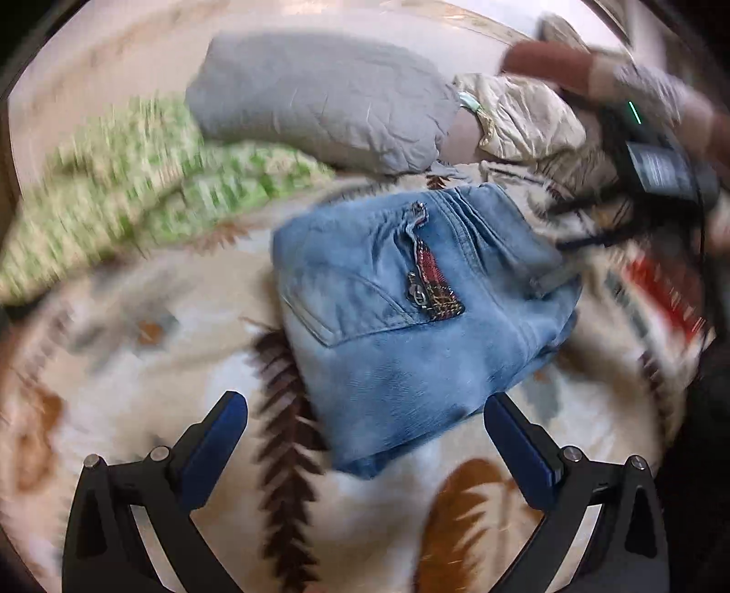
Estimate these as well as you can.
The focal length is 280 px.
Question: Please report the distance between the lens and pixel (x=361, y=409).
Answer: ~148 millimeters

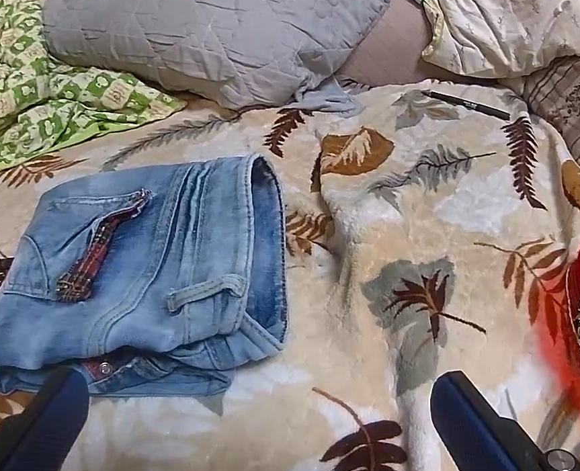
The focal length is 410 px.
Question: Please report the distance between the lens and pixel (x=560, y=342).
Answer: ~280 millimeters

